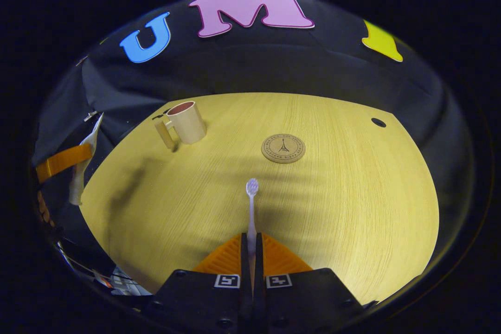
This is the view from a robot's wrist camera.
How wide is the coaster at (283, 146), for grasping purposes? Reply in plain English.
About 8.9 cm.
